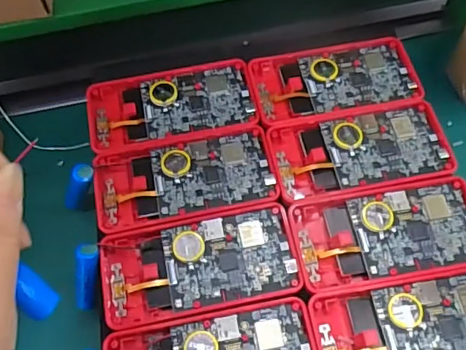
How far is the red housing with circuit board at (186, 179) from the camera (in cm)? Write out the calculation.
Endpoints: (95, 197), (271, 161)
Real size ≈ 12.6 cm
Size in pixels = √((271 − 95)² + (197 − 161)²) = 180 px
Focal length ≈ 500 px
Distance = focal length × real size ÷ size in pixels = 500 × 12.6 ÷ 180 = 35.0 cm
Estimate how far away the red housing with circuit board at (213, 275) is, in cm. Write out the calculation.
Endpoints: (101, 287), (294, 247)
Real size ≈ 12.6 cm
Size in pixels = √((294 − 101)² + (287 − 247)²) = 197 px
Distance = focal length × real size ÷ size in pixels = 500 × 12.6 ÷ 197 = 32.0 cm
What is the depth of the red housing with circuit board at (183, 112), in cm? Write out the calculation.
Endpoints: (87, 120), (250, 88)
Real size ≈ 12.5 cm
Size in pixels = √((250 − 87)² + (120 − 88)²) = 166 px
Distance = focal length × real size ÷ size in pixels = 500 × 12.5 ÷ 166 = 37.7 cm
